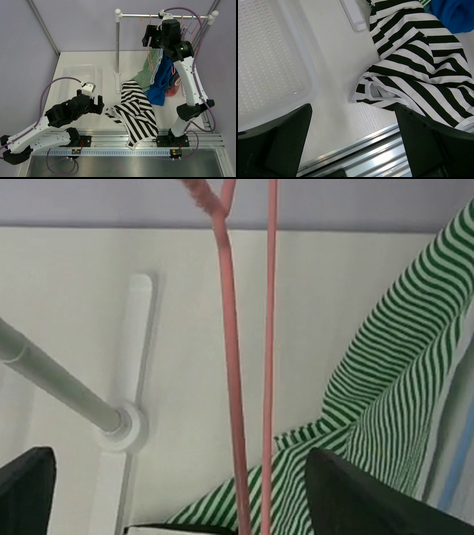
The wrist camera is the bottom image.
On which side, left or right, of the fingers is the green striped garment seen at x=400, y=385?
Pretty sure it's right.
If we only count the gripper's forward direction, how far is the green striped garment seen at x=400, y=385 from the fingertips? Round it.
About 16 cm along the axis.
